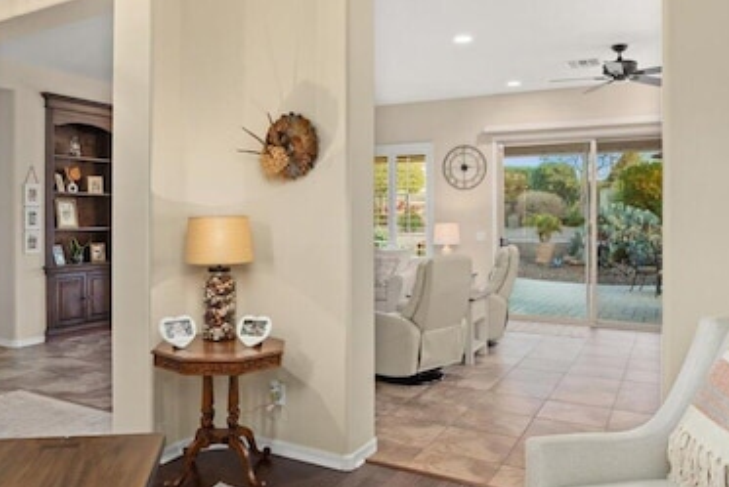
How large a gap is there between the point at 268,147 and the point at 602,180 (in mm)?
5709

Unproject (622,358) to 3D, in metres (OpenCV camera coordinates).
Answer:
(2.36, 1.06, 5.98)

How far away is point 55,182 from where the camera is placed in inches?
265

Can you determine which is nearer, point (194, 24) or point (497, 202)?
point (194, 24)

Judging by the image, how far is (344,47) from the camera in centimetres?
318

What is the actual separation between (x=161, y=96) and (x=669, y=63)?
2.38m

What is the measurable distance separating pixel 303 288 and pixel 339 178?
624 mm

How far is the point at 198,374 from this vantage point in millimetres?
2917

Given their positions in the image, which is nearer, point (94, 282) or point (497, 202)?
point (94, 282)

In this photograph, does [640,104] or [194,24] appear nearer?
[194,24]

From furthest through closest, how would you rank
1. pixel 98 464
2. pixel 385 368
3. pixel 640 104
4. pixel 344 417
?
1. pixel 640 104
2. pixel 385 368
3. pixel 344 417
4. pixel 98 464

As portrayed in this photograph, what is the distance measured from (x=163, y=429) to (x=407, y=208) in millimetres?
6109

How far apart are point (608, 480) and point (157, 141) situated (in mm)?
2541

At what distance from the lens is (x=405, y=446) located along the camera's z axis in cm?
363

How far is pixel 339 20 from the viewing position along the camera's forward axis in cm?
319

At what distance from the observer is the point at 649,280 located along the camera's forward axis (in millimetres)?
7636

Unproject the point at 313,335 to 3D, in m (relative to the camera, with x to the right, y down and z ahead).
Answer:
(-0.28, 0.49, 3.34)

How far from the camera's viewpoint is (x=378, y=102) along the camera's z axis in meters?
8.84

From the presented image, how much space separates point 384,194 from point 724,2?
6.82m

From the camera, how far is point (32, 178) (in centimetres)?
636

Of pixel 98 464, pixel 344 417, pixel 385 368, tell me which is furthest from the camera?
pixel 385 368

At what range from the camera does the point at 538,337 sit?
7.09 meters

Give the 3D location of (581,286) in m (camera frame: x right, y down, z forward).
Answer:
(2.66, 0.52, 7.95)
